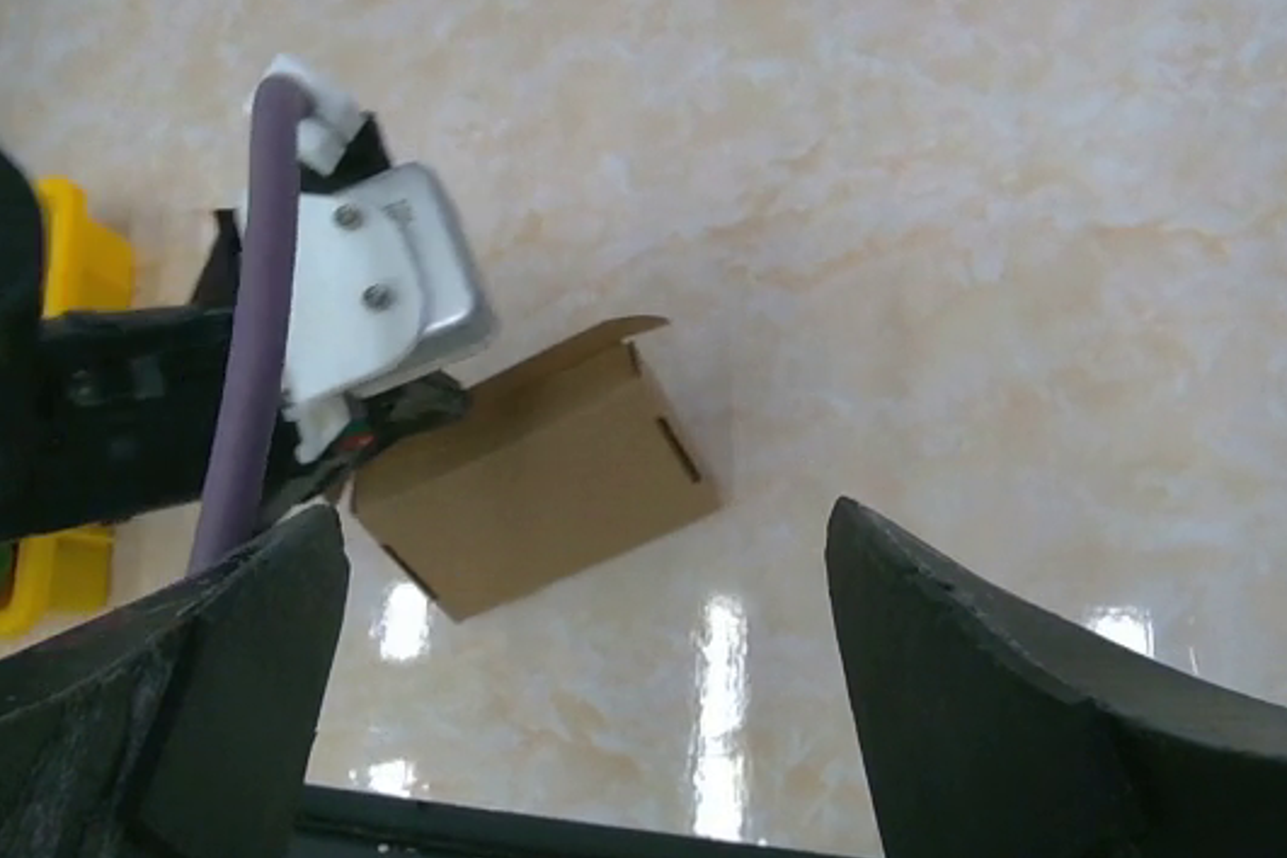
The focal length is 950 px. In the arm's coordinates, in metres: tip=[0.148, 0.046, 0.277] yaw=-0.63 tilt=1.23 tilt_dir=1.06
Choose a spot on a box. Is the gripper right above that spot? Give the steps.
Box: pixel (570, 466)
Going straight down, the gripper lands at: (798, 644)
Error right in the image ≈ -0.078 m
Error up in the image ≈ 0.066 m
Image right, in the arm's axes = (cos(yaw), sin(yaw)) = (cos(-0.63), sin(-0.63)) = (0.808, -0.589)
Image up, in the arm's axes = (-sin(yaw), cos(yaw)) = (0.589, 0.808)
Move = error right · image right + error up · image up = -0.078 · (0.808, -0.589) + 0.066 · (0.589, 0.808) = (-0.024, 0.099) m
New position = tip + move = (0.148, 0.046) + (-0.024, 0.099) = (0.124, 0.145) m
Length of the move = √((-0.024)² + 0.099²) = 0.102 m
Lined up (within 0.02 m)? 0.102 ≥ 0.02, so no
